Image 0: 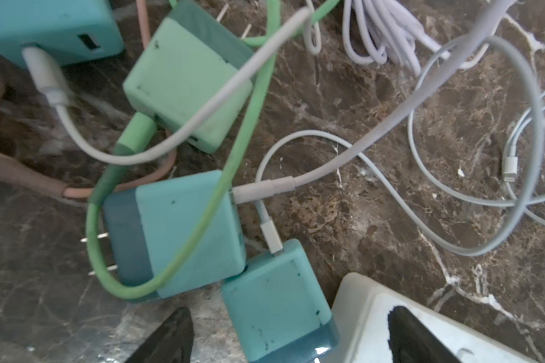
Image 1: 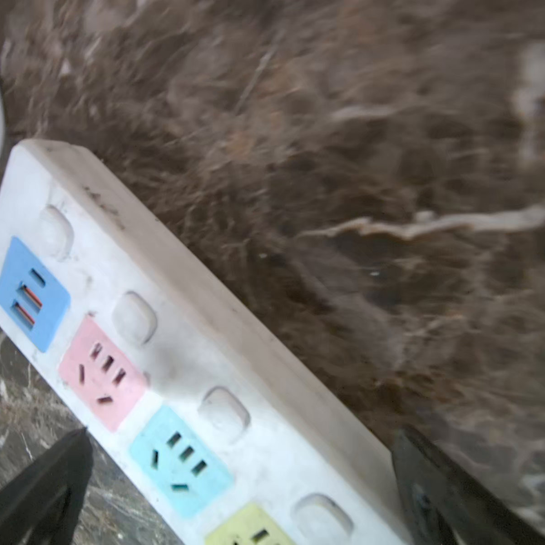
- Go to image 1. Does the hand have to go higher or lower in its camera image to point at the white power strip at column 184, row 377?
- up
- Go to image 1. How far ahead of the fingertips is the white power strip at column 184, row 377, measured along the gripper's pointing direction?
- 1.4 centimeters
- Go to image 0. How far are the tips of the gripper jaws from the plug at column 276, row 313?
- 0.9 centimeters
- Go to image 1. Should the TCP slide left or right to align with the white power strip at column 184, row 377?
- left
